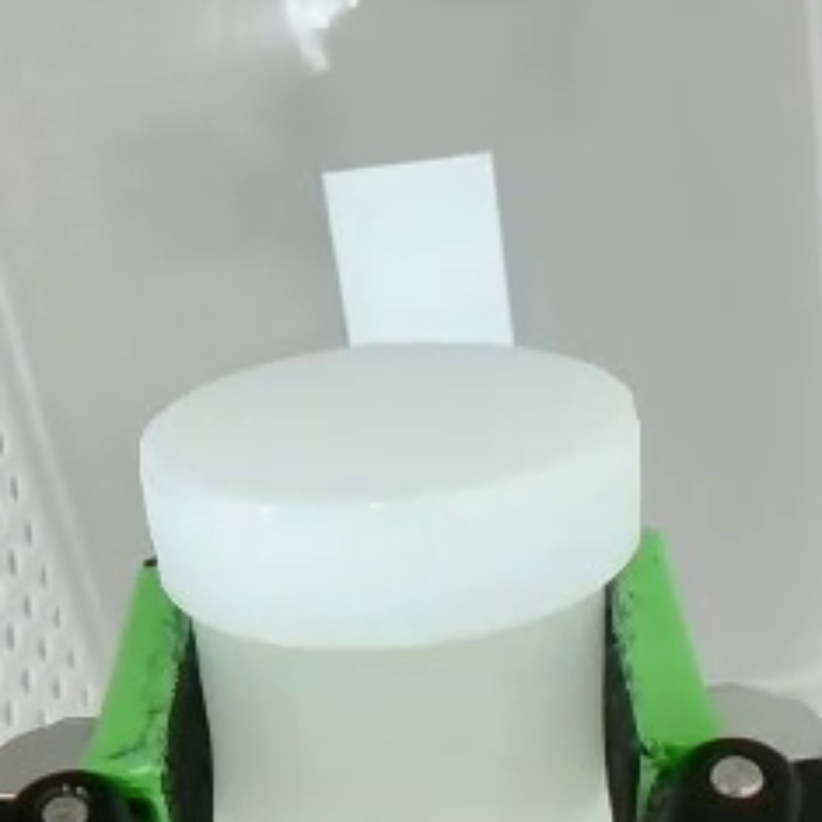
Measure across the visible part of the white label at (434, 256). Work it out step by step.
Actual size ~ 3.5 cm
Opposite edges: (337, 269), (500, 248)
Size in pixels = sqrt((500 - 337)**2 + (269 - 248)**2) = 164 px
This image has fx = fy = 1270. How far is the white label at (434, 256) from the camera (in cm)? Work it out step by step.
Depth = focal length * actual size / size in pixels = 1270 * 3.5 / 164 = 27.1 cm
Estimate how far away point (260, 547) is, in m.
0.121
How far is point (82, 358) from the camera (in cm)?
27.9
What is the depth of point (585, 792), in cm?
13.1
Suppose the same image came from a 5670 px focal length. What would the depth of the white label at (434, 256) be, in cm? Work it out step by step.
Depth = focal length * actual size / size in pixels = 5670 * 3.5 / 164 = 121.0 cm
